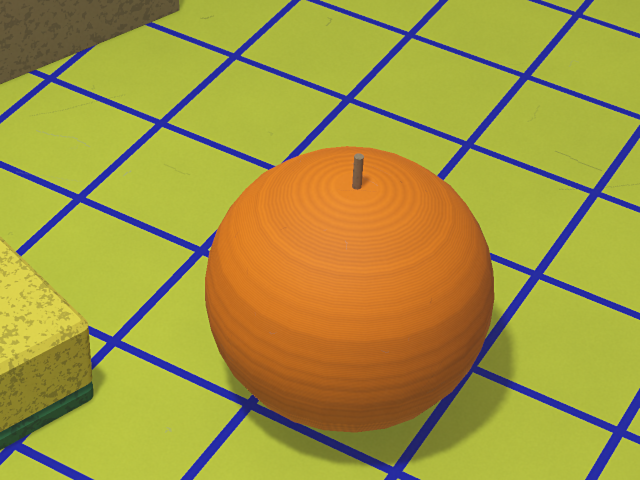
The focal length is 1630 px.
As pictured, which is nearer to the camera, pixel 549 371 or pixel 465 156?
pixel 549 371

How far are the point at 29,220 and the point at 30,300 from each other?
76 millimetres

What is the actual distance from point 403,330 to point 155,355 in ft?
0.32

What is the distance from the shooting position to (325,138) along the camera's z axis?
1.840ft

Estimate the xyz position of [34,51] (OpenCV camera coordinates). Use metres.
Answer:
(-0.101, -0.067, 0.577)

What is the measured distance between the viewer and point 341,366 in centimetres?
41.7

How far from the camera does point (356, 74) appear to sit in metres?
0.59

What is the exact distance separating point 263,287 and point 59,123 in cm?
16.8

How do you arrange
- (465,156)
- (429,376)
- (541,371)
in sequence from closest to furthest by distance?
(429,376)
(541,371)
(465,156)

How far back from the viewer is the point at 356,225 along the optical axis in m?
0.42

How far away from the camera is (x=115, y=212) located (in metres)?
0.53

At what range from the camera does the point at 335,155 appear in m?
0.44

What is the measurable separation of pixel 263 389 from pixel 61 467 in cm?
6.2

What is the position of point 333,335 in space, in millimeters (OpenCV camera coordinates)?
(3, 24, 414)

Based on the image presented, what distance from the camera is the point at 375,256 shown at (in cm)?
41.5

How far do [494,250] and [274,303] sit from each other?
12.4cm

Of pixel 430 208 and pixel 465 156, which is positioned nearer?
pixel 430 208

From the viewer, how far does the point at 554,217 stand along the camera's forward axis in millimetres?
535

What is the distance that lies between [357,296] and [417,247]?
0.02 metres

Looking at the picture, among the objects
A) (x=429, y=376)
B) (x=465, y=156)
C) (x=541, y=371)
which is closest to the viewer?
(x=429, y=376)

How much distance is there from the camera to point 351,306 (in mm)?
413

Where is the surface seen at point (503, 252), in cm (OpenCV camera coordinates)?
(5.9, 0.4, 52.1)

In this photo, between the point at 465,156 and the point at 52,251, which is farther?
the point at 465,156
